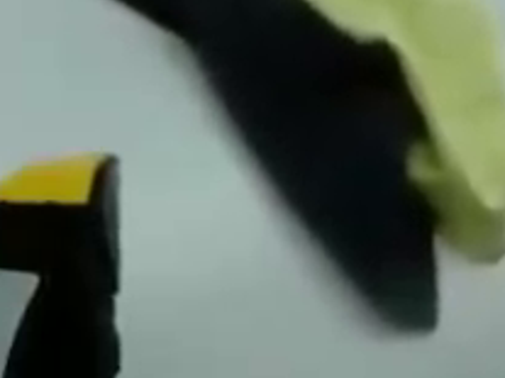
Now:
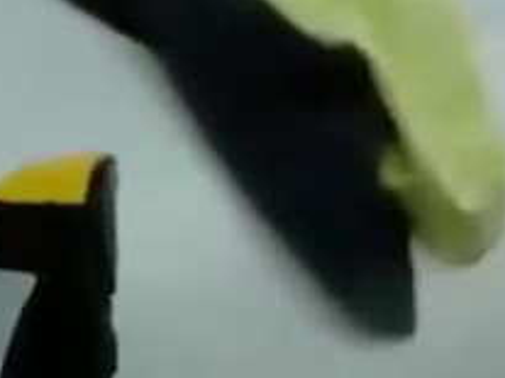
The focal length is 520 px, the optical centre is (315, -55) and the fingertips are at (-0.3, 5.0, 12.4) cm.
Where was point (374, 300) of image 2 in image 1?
[400, 296]
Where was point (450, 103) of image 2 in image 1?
[477, 104]
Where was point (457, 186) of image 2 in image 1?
[483, 185]
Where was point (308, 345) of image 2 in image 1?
[330, 339]
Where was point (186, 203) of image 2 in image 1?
[217, 197]
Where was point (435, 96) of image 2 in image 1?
[463, 97]
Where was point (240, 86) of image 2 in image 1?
[275, 81]
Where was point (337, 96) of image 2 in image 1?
[370, 93]
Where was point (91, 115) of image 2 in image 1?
[124, 110]
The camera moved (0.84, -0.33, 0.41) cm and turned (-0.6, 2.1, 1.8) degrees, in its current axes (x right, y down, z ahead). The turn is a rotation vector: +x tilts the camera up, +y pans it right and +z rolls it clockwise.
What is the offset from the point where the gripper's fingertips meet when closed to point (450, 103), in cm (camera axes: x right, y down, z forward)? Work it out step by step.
Match in image 1: (477, 104)
Lens distortion: too large to triangulate
Depth by eye ≈ 26.6 cm
Right of the camera ≈ 7.3 cm
Down from the camera ≈ 8.6 cm
Offset = (right, down, depth) - fingertips = (7.3, 8.6, 26.6) - (-0.3, 5.0, 12.4) = (7.6, 3.6, 14.2) cm
Would the fingertips close on that exact spot? no
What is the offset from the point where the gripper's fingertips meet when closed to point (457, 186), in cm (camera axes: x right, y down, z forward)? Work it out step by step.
Match in image 1: (483, 185)
Lens distortion: too large to triangulate
Depth by eye ≈ 20.4 cm
Right of the camera ≈ 6.2 cm
Down from the camera ≈ 10.6 cm
Offset = (right, down, depth) - fingertips = (6.2, 10.6, 20.4) - (-0.3, 5.0, 12.4) = (6.5, 5.6, 8.0) cm
Would the fingertips close on that exact spot? no
